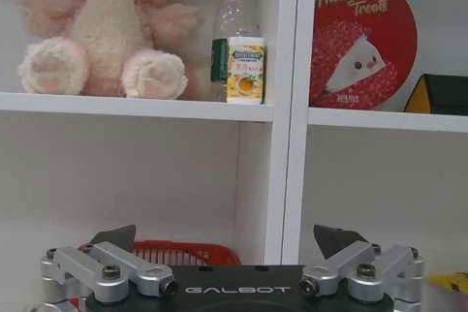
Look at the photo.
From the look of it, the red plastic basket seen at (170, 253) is 64 centimeters from the camera.
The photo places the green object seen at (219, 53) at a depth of 49 centimeters.
